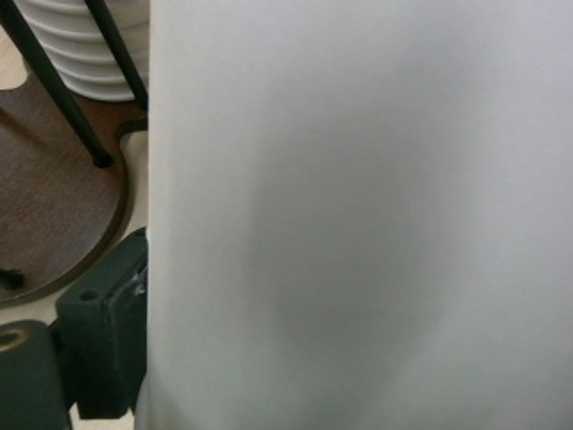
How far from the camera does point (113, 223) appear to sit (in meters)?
0.183

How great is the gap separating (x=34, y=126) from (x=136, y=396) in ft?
0.561

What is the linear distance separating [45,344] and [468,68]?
72mm

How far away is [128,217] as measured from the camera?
0.193m

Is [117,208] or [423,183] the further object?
[117,208]

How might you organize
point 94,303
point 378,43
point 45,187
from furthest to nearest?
1. point 45,187
2. point 94,303
3. point 378,43

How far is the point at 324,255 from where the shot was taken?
0.163ft

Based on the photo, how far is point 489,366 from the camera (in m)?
0.052

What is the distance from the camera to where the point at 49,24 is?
0.520 feet

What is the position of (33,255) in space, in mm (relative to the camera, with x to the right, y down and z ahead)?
(-110, 18, 171)

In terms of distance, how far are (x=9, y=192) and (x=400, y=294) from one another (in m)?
0.192

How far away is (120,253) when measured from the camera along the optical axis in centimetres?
8.1

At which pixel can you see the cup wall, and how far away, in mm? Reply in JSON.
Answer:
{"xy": [382, 215], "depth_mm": 48}

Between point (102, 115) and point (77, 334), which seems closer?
point (77, 334)

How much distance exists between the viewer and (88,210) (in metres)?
0.181

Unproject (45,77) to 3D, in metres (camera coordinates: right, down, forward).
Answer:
(-0.082, -0.047, 0.134)

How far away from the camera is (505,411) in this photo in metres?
0.054
